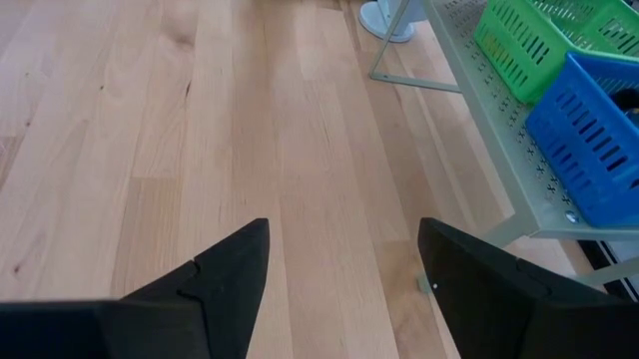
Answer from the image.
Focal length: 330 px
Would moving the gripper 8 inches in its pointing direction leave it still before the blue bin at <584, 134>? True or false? False.
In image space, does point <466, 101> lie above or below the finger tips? Above.
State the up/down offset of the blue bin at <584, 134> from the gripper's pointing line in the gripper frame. Up by 0.4 inches.
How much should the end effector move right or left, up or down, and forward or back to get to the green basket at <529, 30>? Right by 6.0 inches; up by 2.9 inches; forward by 7.0 inches.
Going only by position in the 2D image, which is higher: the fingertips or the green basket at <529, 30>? The green basket at <529, 30>.
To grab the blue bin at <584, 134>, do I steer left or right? Right.
